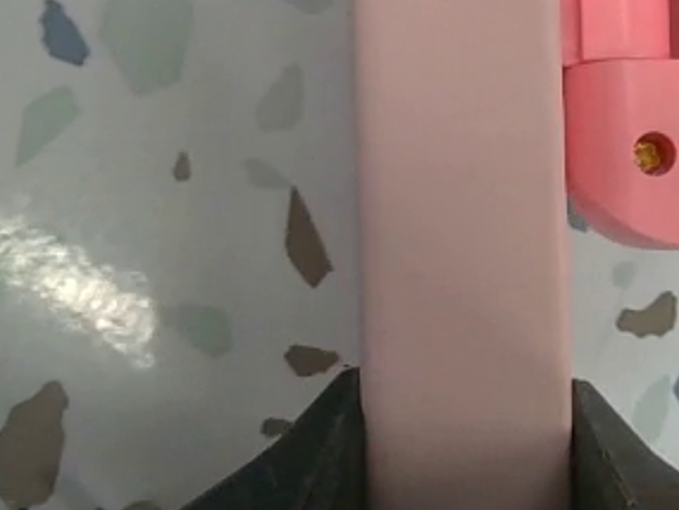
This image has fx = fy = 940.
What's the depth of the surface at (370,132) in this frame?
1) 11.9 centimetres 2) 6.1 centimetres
1) 11.9 centimetres
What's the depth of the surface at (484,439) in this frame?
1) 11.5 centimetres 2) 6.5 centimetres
1) 11.5 centimetres
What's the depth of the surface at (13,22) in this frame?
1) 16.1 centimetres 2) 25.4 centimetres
1) 16.1 centimetres
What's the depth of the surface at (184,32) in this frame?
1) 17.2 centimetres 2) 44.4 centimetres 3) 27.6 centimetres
1) 17.2 centimetres
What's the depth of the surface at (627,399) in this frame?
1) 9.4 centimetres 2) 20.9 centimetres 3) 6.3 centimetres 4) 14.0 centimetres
2) 20.9 centimetres
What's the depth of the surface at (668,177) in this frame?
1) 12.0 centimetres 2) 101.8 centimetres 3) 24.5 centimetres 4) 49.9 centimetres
1) 12.0 centimetres
